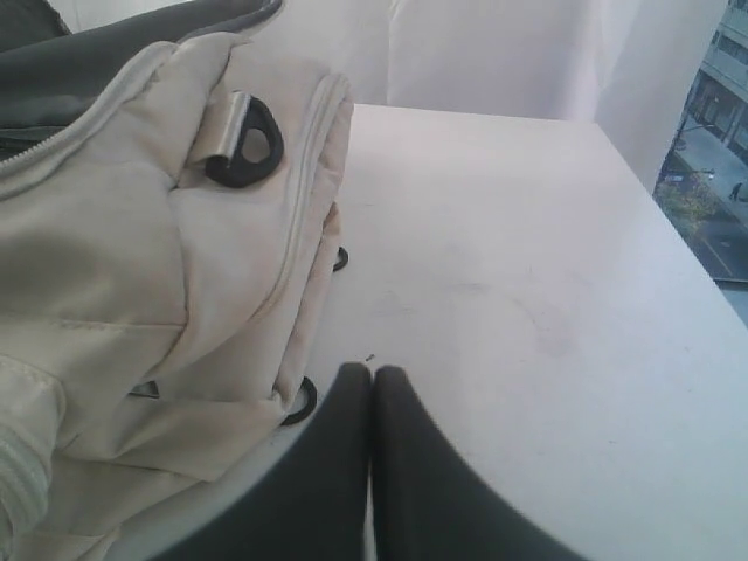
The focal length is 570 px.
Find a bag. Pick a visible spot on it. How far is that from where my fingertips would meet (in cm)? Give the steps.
Where the fingertips would meet: pixel (369, 407), depth ≈ 12.0 cm
Bag: pixel (167, 283), depth ≈ 18.7 cm
Ahead = object depth − fingertip depth = 18.7 − 12.0 = 6.7 cm
Right of the fingertips ≈ -6.6 cm
Down from the fingertips ≈ -2.3 cm
Total distance = √(ahead² + right² + down²) = √(6.7² + (-6.6)² + (-2.3)²) = 9.7 cm
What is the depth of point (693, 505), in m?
0.295
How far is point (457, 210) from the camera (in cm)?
53.1
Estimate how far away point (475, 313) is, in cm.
41.0
